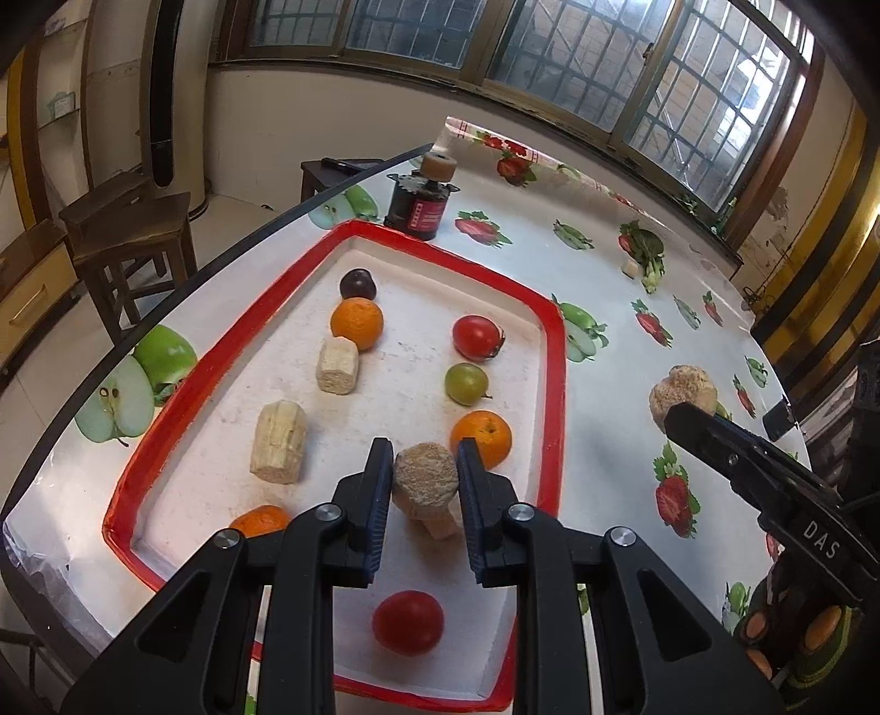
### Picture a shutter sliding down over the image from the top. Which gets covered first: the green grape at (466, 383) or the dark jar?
The dark jar

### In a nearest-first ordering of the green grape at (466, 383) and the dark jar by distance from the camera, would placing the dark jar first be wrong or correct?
Wrong

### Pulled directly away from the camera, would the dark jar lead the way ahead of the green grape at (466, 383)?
Yes

